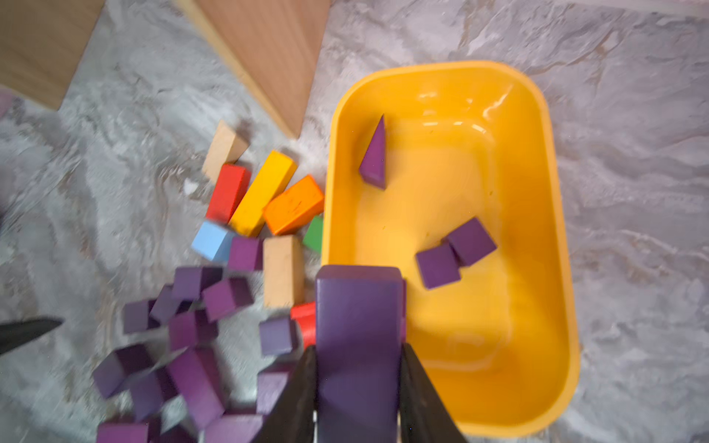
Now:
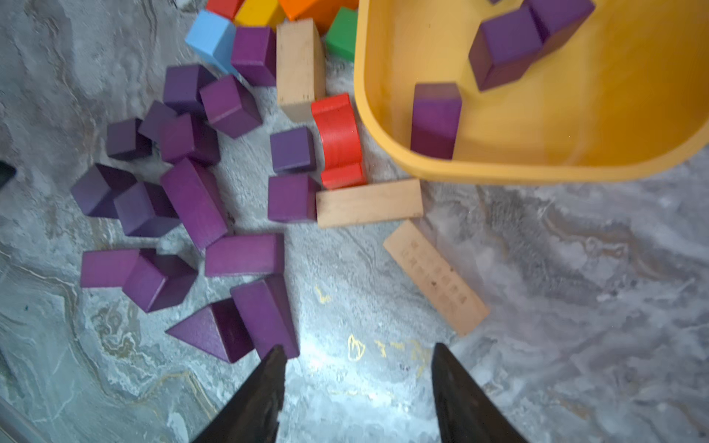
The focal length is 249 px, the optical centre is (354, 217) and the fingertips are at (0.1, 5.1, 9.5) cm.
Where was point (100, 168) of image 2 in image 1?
[118, 354]
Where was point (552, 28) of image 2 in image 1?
[467, 263]
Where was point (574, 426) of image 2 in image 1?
out of view
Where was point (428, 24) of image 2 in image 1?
[382, 226]
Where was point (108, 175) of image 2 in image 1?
[124, 359]
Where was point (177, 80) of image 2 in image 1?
[184, 279]
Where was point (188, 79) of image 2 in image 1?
[193, 280]
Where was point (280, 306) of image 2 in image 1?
out of view
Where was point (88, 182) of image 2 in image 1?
[105, 366]
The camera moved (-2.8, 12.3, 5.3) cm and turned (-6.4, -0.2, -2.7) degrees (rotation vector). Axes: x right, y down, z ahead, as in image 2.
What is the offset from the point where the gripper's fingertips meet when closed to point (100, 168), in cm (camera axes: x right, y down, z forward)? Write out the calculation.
Same point in image 1: (118, 354)
Lens distortion: small, but non-square pixels can throw off triangulation
Depth: about 20.3 cm
Right of the camera: about -20.7 cm
Down from the camera: about -3.7 cm
Offset = (right, down, depth) - fingertips = (-20.7, -3.7, 20.3) - (0.1, 5.1, 9.5) = (-20.8, -8.8, 10.8) cm
Between the fingers? no
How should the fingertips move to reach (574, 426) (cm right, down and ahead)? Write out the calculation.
Same point in image 1: out of view, so can't triangulate
Depth: about 15.4 cm
Right of the camera: about 13.6 cm
Down from the camera: about 12.1 cm
Offset = (right, down, depth) - fingertips = (13.6, 12.1, 15.4) - (0.1, 5.1, 9.5) = (13.5, 7.0, 5.9) cm
Between the fingers? no
